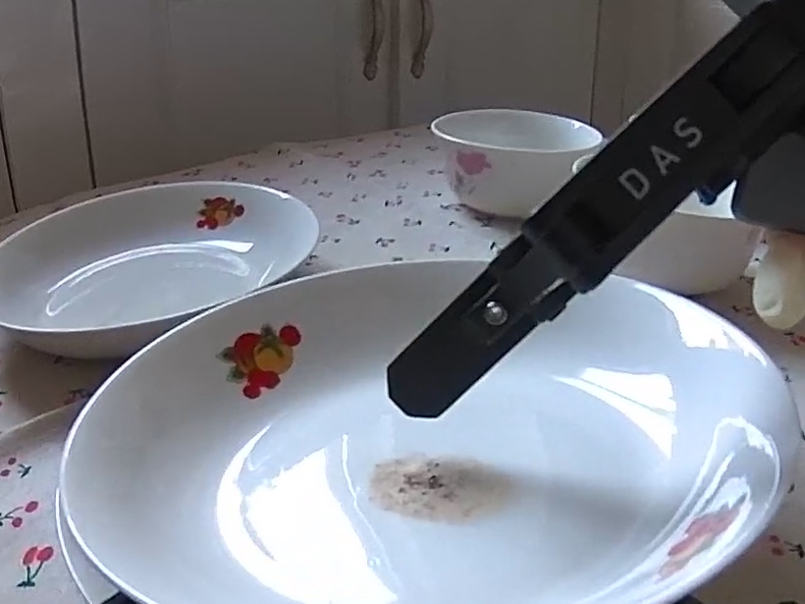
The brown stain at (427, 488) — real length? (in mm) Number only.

36

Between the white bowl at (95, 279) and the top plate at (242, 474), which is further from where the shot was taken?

white bowl

